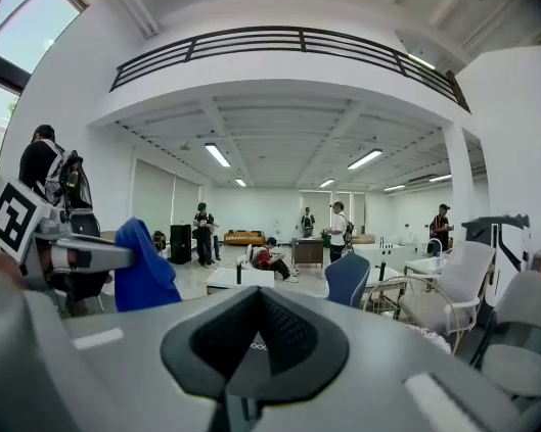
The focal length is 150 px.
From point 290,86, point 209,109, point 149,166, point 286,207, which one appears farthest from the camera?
point 286,207

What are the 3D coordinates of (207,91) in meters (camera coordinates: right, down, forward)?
(-0.646, -1.310, 1.266)

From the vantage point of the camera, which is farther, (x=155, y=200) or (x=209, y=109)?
(x=155, y=200)

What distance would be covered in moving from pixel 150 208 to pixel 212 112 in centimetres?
284.5

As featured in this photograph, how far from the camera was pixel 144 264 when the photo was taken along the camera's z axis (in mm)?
159

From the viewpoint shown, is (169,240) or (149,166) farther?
(169,240)

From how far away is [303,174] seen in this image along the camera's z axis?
4.56 metres

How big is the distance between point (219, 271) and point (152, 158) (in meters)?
3.27

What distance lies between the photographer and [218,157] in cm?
295.8

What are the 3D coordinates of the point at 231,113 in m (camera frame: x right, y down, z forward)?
(-0.571, -1.549, 2.026)

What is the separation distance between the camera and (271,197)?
488.5cm

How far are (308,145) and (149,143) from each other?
3520mm

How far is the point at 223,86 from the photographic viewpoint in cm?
122.3

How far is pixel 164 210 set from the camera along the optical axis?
369.3cm

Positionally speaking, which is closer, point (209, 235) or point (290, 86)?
point (290, 86)

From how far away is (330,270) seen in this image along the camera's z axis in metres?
1.11

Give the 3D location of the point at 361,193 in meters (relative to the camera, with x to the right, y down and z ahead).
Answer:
(3.146, -0.763, 4.925)

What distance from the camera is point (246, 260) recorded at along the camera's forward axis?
3.23 m

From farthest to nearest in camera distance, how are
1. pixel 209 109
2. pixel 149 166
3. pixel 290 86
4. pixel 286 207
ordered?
pixel 286 207
pixel 149 166
pixel 209 109
pixel 290 86

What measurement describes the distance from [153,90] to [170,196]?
129.20 inches

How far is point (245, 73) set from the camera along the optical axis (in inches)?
45.87

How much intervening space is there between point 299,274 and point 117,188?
4255 millimetres

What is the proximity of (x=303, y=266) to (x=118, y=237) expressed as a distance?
432.9 centimetres
